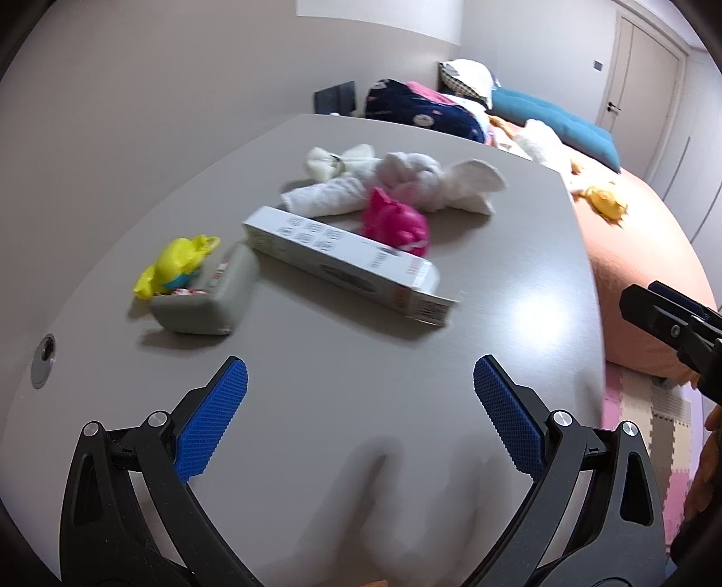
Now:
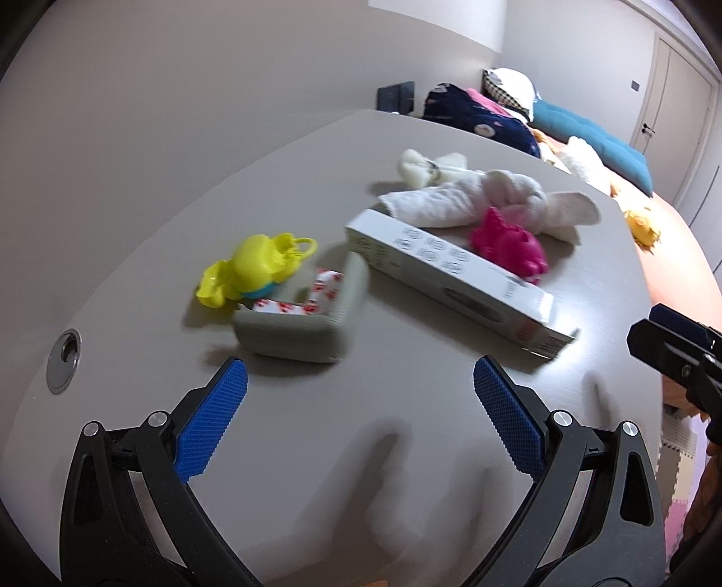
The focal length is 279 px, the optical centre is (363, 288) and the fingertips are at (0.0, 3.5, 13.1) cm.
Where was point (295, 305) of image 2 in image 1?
[199, 290]
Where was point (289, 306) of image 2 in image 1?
[191, 291]
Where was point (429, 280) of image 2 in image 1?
[308, 260]
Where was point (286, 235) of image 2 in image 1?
[200, 237]
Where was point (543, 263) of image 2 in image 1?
[422, 232]
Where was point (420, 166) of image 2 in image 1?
[324, 161]
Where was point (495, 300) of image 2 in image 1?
[362, 269]
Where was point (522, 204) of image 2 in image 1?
[412, 181]
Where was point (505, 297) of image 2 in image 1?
[371, 267]
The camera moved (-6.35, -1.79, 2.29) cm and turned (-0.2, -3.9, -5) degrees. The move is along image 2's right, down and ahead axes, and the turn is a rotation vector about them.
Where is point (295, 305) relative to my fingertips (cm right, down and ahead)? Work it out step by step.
Match in image 1: (199, 290)
Lens distortion: too large to triangulate
Estimated depth ≈ 14.5 cm
Right of the camera = (x - centre x) · depth / focal length = (295 - 363) · 14.5 / 279 = -3.5 cm
Down from the camera = (y - centre y) · depth / focal length = (305 - 288) · 14.5 / 279 = 0.9 cm
From the fingertips = (right, down, depth) - fingertips = (-3.5, 0.9, 14.5) - (0.0, 3.5, 13.1) = (-3.5, -2.6, 1.4) cm
Between the fingers? no
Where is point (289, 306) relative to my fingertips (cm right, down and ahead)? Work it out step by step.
Match in image 1: (191, 291)
Lens distortion: too large to triangulate
Estimated depth ≈ 14.5 cm
Right of the camera ≈ -4.0 cm
Down from the camera ≈ 1.0 cm
From the fingertips = (right, down, depth) - fingertips = (-4.0, 1.0, 14.5) - (0.0, 3.5, 13.1) = (-4.0, -2.5, 1.4) cm
Between the fingers? no
